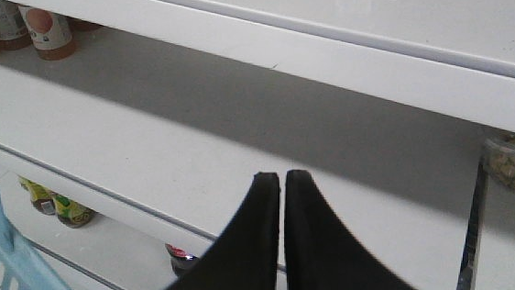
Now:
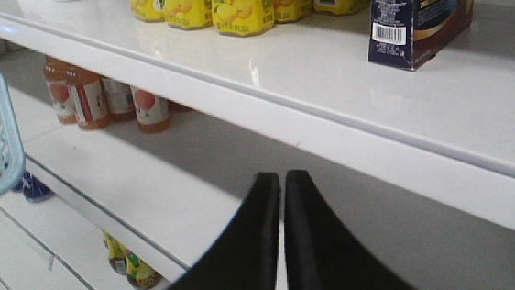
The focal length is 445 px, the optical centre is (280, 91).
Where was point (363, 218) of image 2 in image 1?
[308, 124]
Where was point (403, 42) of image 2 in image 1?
out of view
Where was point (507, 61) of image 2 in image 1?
out of view
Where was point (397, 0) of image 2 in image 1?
out of view
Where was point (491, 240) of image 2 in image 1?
[430, 129]
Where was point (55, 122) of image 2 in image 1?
out of view
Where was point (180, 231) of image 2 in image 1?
[116, 165]
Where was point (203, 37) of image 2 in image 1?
out of view
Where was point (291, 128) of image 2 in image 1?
[262, 47]
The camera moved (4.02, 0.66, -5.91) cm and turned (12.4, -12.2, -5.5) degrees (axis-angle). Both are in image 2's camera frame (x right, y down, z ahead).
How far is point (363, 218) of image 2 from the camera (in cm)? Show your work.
Match in image 1: (308, 124)
Lens distortion: small
Corrected for the turn = (308, 124) rotated by (-12.4, 12.2, 5.5) degrees = (401, 235)
Shift in x = 401 - 363 = 38 px
Pixels from centre = 401 - 280 = 121 px
Depth = (focal length · move right - pixels from centre · move ahead) / shift = (445 · 4.02 - 121 · (-5.91)) / 38 = (1788.9 - (-715.11)) / 38 = 2504.01 / 38 = 65.9 cm
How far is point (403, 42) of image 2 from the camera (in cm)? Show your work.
Match in image 1: out of view, so can't triangulate
Depth by eye ≈ 36.7 cm
